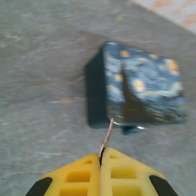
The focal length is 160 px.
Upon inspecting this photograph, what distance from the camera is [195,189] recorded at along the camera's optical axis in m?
0.36

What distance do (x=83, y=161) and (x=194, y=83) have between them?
0.51 m

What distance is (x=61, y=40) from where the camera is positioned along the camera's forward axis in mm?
294

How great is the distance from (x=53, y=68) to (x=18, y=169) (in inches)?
6.24

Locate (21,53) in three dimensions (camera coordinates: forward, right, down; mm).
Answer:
(251, -120, -69)

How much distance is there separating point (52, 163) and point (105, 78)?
0.14 m

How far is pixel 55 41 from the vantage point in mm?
287

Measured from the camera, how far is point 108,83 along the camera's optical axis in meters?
0.22

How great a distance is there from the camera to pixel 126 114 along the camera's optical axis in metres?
0.23

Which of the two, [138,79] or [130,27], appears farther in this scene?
[130,27]

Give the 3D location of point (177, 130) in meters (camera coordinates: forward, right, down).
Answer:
(0.385, 0.192, 0.078)

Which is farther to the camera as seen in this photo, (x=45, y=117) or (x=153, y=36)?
(x=153, y=36)

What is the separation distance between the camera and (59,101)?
26.1 centimetres

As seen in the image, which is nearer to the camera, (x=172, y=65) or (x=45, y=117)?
(x=45, y=117)

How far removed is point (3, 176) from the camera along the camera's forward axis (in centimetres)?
19.9

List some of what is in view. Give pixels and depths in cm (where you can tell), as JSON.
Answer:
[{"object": "thin pale golden key", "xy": [107, 137]}, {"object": "starry-night tin", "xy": [142, 86], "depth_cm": 25.6}, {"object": "tiny teal-blue padlock", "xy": [133, 130], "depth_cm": 29.0}]

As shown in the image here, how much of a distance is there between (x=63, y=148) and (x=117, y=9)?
1.153 feet

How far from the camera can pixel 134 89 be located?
9.68 inches
